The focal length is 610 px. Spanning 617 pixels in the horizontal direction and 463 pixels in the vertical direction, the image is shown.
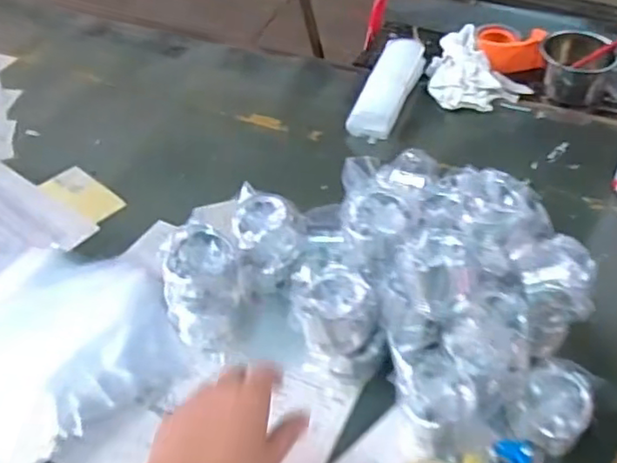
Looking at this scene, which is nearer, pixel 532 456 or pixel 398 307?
pixel 532 456

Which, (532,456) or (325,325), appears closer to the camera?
(532,456)

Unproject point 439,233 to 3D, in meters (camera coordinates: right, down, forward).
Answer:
(0.133, 0.002, 0.605)

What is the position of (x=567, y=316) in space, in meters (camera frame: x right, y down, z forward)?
(0.269, 0.088, 0.607)

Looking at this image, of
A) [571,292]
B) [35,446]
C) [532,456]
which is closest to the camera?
[532,456]

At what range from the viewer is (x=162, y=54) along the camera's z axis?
1.129 meters

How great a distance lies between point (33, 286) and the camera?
768mm

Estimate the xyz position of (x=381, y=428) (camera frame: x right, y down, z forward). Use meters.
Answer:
(0.078, 0.199, 0.637)

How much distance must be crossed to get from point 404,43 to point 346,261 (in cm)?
51.1

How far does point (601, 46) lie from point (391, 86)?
1.216ft

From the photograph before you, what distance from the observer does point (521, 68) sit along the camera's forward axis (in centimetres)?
103.2

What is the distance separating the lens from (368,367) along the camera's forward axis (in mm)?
676

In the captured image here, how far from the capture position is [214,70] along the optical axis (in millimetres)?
1076

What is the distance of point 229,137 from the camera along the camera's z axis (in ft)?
3.152

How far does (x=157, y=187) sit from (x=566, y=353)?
588 millimetres

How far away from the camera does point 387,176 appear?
0.812m

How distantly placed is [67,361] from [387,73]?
2.006 feet

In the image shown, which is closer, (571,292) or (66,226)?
(571,292)

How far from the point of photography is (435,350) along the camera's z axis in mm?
623

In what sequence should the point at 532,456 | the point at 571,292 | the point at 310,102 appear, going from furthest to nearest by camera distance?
the point at 310,102 > the point at 571,292 > the point at 532,456

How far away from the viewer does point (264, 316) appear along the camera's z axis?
74.7 cm

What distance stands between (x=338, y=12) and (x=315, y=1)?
11.0cm

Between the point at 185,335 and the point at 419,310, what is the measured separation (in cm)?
26.3
